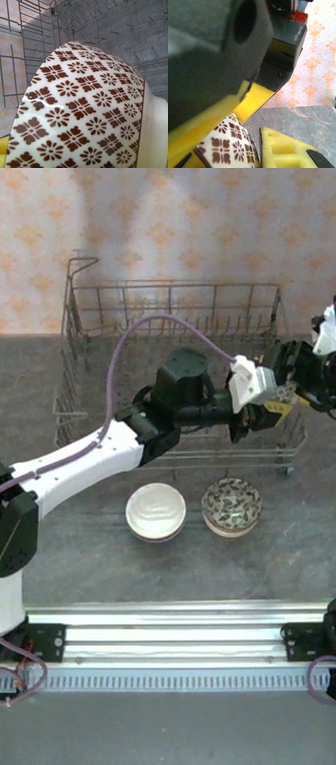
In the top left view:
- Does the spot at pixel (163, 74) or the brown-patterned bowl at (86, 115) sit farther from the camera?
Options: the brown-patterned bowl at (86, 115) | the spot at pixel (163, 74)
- the spot at pixel (163, 74)
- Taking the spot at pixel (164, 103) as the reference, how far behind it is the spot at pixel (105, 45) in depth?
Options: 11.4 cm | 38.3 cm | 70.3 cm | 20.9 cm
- 38.3 cm
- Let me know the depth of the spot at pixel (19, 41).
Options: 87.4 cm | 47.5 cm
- 87.4 cm
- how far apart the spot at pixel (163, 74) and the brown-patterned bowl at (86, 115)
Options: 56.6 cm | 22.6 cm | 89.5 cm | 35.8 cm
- 35.8 cm
